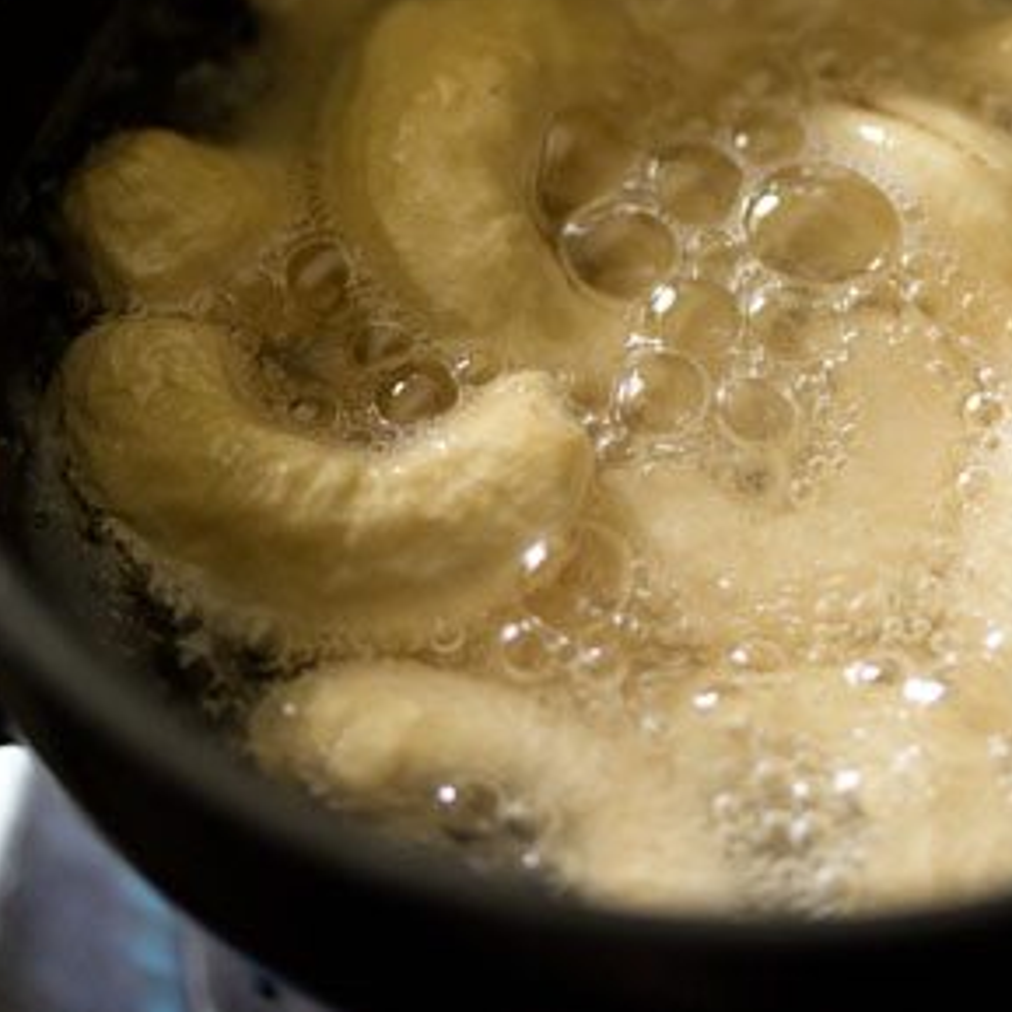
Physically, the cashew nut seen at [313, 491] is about 2.5 cm in length.
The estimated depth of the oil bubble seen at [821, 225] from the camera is 22.2 cm.
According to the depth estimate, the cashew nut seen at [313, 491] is 20.4 cm from the camera.
